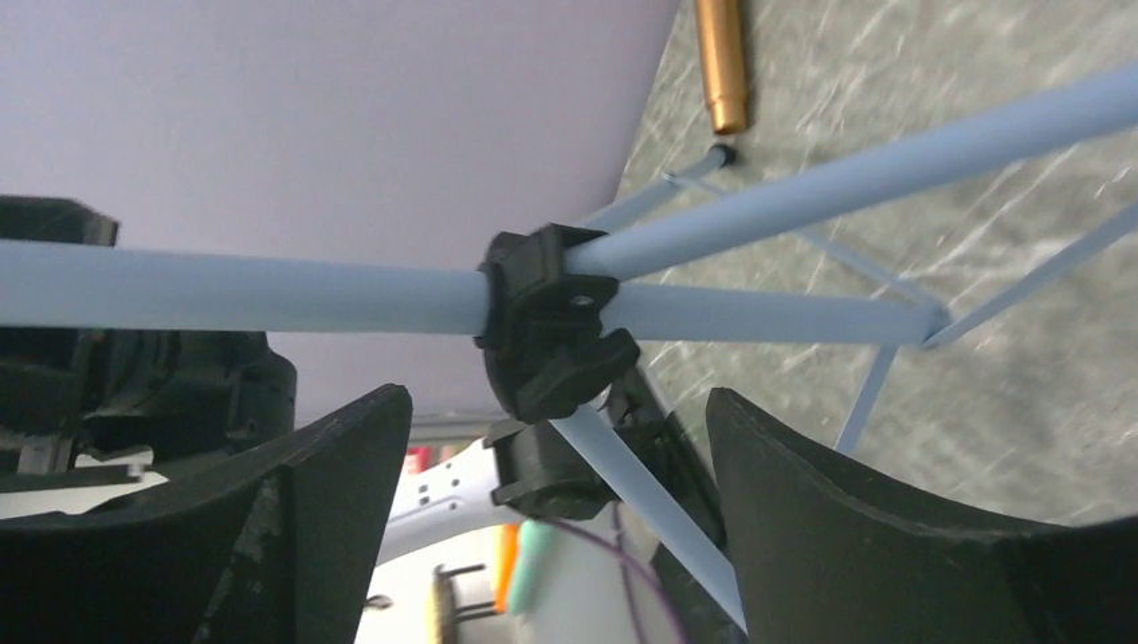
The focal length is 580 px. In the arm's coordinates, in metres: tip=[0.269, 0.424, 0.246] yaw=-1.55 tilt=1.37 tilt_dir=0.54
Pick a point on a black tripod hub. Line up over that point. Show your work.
Black tripod hub: pixel (550, 322)
Spot straight below the gripper: (1093, 397)
Gap right in the picture ~ -0.008 m
Gap up in the picture ~ 0.018 m
Picture right, in the arm's axes = (cos(yaw), sin(yaw)) = (cos(-1.55), sin(-1.55)) = (0.021, -1.000)
Picture up, in the arm's axes = (-sin(yaw), cos(yaw)) = (1.000, 0.021)
Move = gap right * picture right + gap up * picture up = -0.008 * (0.021, -1.000) + 0.018 * (1.000, 0.021) = (0.018, 0.008) m
Target = tip + move = (0.269, 0.424) + (0.018, 0.008) = (0.287, 0.432) m
Distance to move = sqrt(0.018**2 + 0.008**2) = 0.01970 m
Lined up before moving (within 0.02 m)? 0.01970 < 0.02, so yes
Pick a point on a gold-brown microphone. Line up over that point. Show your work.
Gold-brown microphone: pixel (719, 61)
Spot straight below the gripper: (1093, 397)
Gap right in the picture ~ -0.186 m
Gap up in the picture ~ 0.249 m
Picture right, in the arm's axes = (cos(yaw), sin(yaw)) = (cos(-1.55), sin(-1.55)) = (0.021, -1.000)
Picture up, in the arm's axes = (-sin(yaw), cos(yaw)) = (1.000, 0.021)
Move = gap right * picture right + gap up * picture up = -0.186 * (0.021, -1.000) + 0.249 * (1.000, 0.021) = (0.245, 0.191) m
Target = tip + move = (0.269, 0.424) + (0.245, 0.191) = (0.514, 0.615) m
Distance to move = sqrt(0.245**2 + 0.191**2) = 0.311 m
Lined up before moving (within 0.02 m)? 0.311 >= 0.02, so no
